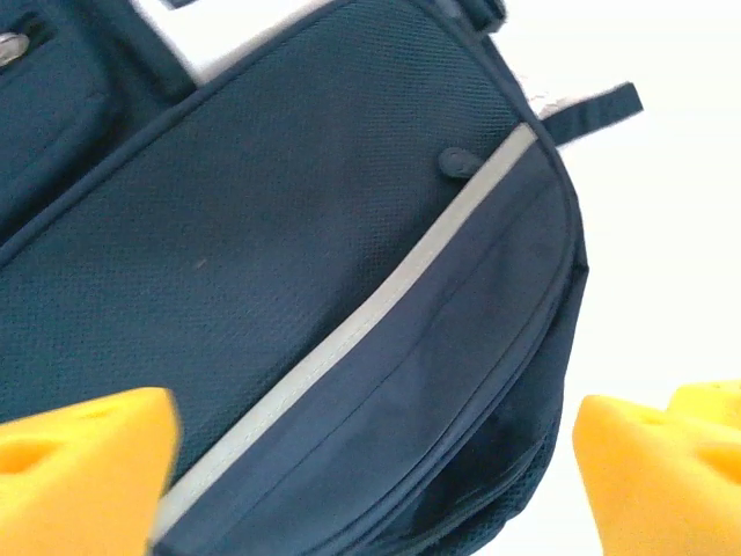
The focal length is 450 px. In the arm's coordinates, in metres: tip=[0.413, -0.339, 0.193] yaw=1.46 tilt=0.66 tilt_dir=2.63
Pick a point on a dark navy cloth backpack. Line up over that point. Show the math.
Dark navy cloth backpack: at (322, 242)
Spot straight below the gripper: (312, 373)
Gap right in the picture: about 0.003 m
Gap up in the picture: about 0.052 m
Picture right, in the arm's axes = (cos(yaw), sin(yaw)) = (cos(1.46), sin(1.46)) = (0.111, 0.994)
Picture up, in the arm's axes = (-sin(yaw), cos(yaw)) = (-0.994, 0.111)
Move = gap right * picture right + gap up * picture up = 0.003 * (0.111, 0.994) + 0.052 * (-0.994, 0.111) = (-0.051, 0.009) m
New position = tip + move = (0.413, -0.339) + (-0.051, 0.009) = (0.362, -0.330) m
Length of the move = sqrt((-0.051)^2 + 0.009^2) = 0.052 m
Lined up to begin with (within 0.02 m)? 0.052 >= 0.02, so no
